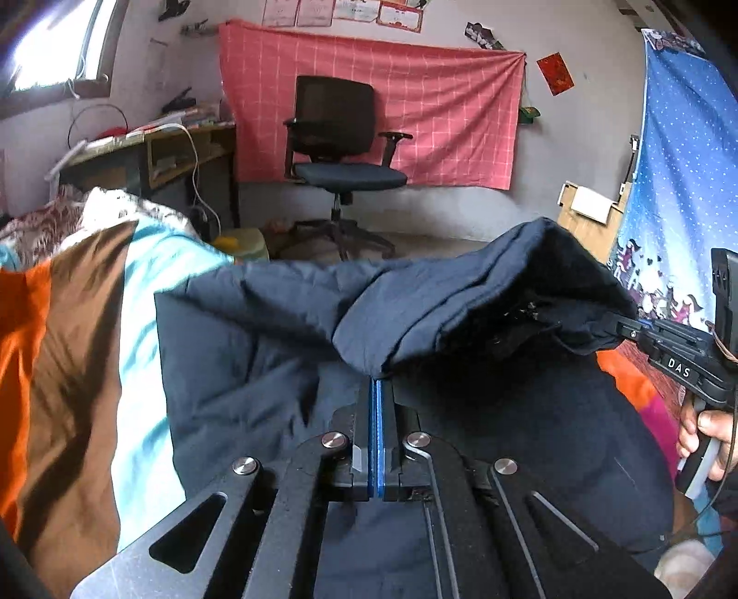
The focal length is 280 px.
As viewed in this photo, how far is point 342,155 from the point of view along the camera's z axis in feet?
4.477

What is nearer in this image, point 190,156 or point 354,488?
point 354,488

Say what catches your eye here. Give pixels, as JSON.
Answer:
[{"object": "dark navy padded jacket", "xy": [258, 332]}]

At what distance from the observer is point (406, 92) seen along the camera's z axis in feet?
4.162

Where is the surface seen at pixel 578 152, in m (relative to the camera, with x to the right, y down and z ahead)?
(1.668, -1.261, 1.539)

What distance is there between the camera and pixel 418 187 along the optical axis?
1.700 m

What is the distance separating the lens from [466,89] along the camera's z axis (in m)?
1.289

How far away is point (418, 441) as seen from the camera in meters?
0.080

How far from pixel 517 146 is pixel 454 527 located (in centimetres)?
221.5

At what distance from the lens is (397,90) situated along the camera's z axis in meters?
1.255

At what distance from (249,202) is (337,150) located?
0.636 meters

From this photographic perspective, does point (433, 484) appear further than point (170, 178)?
No

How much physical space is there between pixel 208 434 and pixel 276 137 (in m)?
1.553

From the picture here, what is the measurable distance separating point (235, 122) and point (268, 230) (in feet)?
2.382

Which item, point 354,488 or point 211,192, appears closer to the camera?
point 354,488

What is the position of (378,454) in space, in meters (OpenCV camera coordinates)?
(0.002, 0.045, 0.079)

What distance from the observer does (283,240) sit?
5.134ft

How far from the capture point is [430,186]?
170.6 centimetres
